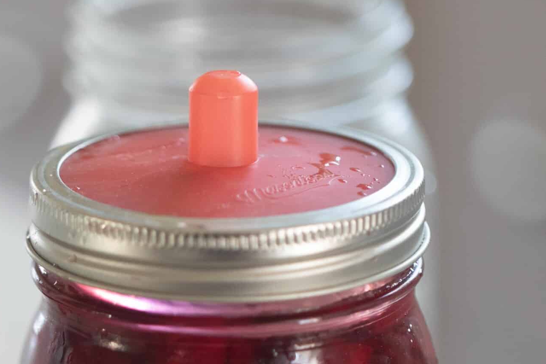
Q: From the viewpoint of this shot, is the fermenting lid at [227, 205] under 100 centimeters away? (yes/no)
A: yes
Q: Depth to the pink silicone lid at [227, 161], please. No need to be exact.
A: 48 centimeters
Q: Please estimate how far the jar rim at [230, 243] lies from the fermenting lid at [227, 205]. No need to be exact.
A: 2 centimeters
Q: Compute the norm of the vector from the pink silicone lid at [227, 161] to the point at [194, 239]. No need to be exact.
A: 4 centimeters
Q: How much distance separates the camera from the jar rim at [230, 243]? No need to be exact.
A: 45 centimeters
Q: Can you tell how far the point at [56, 345] is from the camera? No need to be exact.
A: 49 centimeters
Q: What depth would a depth sensor at the camera report for the point at [194, 239]? No need to be exact.
A: 45 centimeters
Q: Give me the depth of the point at [257, 320]. No need to be exact.
A: 46 centimeters
